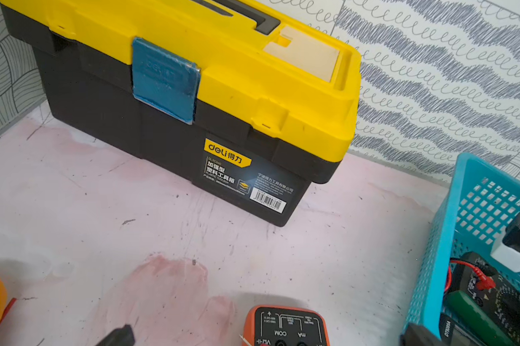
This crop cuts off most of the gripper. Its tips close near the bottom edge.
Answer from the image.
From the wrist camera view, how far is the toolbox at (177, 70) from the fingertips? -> 22.6 cm.
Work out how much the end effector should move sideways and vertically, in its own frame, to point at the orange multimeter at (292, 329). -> Right by 2.1 cm / down by 13.3 cm.
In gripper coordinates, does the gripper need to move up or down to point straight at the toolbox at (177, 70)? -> Up.
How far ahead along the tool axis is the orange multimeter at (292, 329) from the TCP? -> 10.6 cm.
